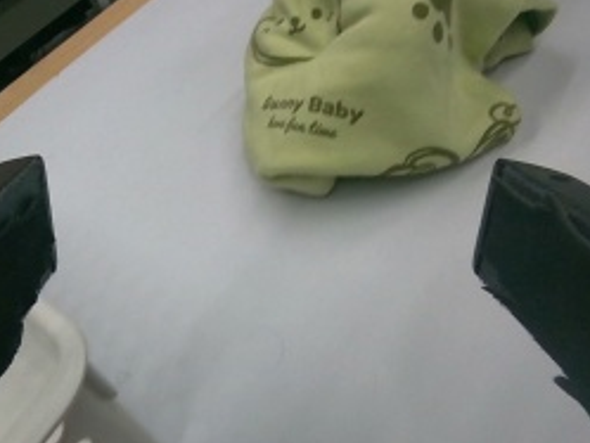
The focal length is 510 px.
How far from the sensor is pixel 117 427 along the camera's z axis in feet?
0.471

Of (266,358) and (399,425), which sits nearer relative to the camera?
(399,425)

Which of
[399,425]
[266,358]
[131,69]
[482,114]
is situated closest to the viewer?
[399,425]

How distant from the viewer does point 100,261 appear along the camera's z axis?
25.2 cm

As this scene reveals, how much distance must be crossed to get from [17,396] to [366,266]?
15.8cm

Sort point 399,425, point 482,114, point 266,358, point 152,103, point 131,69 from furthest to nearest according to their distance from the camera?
1. point 131,69
2. point 152,103
3. point 482,114
4. point 266,358
5. point 399,425

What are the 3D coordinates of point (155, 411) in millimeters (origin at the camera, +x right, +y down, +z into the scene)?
(-54, 72, 193)

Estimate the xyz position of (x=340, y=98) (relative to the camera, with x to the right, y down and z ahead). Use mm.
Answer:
(17, -50, 210)

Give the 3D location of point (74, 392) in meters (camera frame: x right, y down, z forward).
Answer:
(-0.052, 0.040, 0.117)

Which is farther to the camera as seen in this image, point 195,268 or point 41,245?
point 195,268

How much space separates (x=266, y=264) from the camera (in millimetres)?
227

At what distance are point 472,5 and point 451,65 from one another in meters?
0.027

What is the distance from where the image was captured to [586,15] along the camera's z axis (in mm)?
289

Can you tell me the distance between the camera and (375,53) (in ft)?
0.668

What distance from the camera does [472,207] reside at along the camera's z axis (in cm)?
22.3

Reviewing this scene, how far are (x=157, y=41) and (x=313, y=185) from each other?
24.5 cm

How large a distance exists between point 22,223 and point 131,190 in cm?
20.8

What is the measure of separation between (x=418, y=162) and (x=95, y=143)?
21.2cm

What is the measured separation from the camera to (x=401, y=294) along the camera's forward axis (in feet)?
0.667

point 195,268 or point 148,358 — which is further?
point 195,268

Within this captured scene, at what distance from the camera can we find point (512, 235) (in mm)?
92

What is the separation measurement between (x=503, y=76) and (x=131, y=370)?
228mm

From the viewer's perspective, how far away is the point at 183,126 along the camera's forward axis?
0.313 m
